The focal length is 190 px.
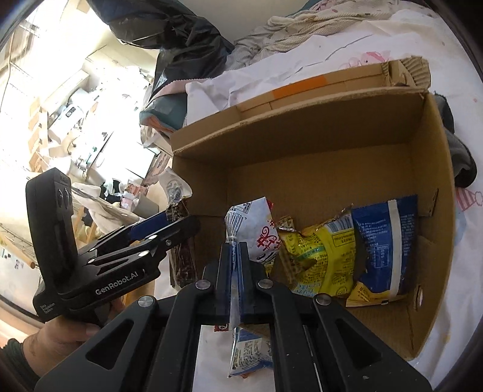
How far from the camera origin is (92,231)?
1.44 m

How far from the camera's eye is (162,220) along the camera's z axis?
0.21m

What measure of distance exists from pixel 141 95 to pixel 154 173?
1.46 metres

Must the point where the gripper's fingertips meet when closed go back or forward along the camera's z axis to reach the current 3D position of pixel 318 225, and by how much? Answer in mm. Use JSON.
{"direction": "forward", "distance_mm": 35}

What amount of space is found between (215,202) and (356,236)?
0.20m

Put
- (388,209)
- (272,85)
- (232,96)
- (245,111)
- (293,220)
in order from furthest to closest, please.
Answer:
(232,96) > (272,85) > (245,111) > (293,220) > (388,209)

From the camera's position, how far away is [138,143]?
2475mm

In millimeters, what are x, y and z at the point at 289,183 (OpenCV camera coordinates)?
(70, -22, 228)

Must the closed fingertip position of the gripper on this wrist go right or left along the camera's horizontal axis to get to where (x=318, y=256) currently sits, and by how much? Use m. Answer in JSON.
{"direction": "right", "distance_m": 0.070}

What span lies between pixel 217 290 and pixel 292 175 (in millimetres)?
183

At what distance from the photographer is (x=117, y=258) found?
11.5 centimetres

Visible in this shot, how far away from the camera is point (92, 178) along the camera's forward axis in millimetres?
1901

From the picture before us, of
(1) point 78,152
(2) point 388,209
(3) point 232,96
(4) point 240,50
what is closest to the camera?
(2) point 388,209

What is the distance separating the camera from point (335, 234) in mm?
150

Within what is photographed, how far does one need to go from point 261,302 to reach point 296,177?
0.590 feet

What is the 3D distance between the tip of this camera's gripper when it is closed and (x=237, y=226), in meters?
0.02

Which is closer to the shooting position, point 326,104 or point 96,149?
point 326,104

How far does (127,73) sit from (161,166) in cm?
187.2

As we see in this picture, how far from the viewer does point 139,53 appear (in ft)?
7.49

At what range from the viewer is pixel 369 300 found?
0.409 feet

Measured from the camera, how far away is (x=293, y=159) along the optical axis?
226 millimetres

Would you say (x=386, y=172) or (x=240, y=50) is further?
(x=240, y=50)

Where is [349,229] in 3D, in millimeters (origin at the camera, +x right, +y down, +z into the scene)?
(112, 28, 154)

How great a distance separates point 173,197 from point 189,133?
0.12 m

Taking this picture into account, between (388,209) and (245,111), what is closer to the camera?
(388,209)

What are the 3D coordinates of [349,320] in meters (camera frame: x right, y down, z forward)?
(0.044, 0.046, 0.050)

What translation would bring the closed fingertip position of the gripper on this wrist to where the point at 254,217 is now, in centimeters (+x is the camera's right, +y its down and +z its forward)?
(1.4, -2.4, 0.9)
